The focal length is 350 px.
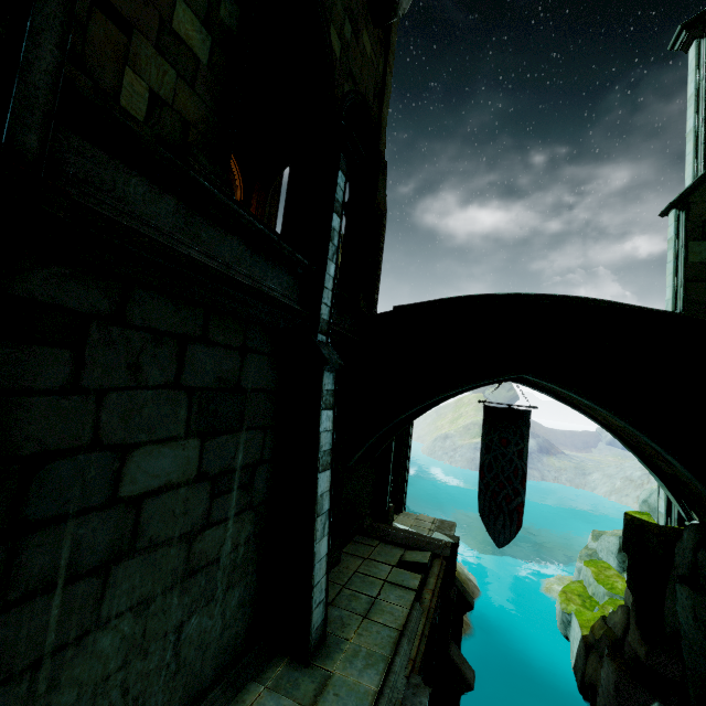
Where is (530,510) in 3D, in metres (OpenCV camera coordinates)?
(22.88, 20.32, 45.62)

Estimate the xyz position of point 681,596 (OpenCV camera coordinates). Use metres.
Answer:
(5.60, 4.15, 6.02)

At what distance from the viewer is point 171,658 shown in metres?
4.44

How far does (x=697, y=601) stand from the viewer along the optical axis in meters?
5.67

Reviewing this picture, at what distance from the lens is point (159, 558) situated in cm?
416

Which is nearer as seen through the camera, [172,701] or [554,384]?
[172,701]

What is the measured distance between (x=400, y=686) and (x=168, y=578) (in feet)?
14.0

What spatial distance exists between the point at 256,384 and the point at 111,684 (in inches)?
146

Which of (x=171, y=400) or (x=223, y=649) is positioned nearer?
(x=171, y=400)

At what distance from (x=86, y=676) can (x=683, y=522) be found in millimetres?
14085

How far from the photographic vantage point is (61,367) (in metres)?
3.07

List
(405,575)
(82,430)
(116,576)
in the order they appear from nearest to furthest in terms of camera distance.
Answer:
(82,430)
(116,576)
(405,575)

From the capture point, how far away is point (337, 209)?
7207mm

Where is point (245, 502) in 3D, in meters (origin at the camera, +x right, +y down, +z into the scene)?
(-1.71, 2.38, 5.62)

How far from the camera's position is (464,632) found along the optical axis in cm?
1647

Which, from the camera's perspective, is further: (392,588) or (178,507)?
(392,588)

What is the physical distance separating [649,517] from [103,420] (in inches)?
543

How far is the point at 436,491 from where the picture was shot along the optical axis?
51250 mm

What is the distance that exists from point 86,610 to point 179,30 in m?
6.18

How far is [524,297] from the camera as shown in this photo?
12531 mm

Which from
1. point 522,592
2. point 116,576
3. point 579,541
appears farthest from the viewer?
point 579,541

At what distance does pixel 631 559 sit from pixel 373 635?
8.42m

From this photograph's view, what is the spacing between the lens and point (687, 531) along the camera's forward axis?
6.86m
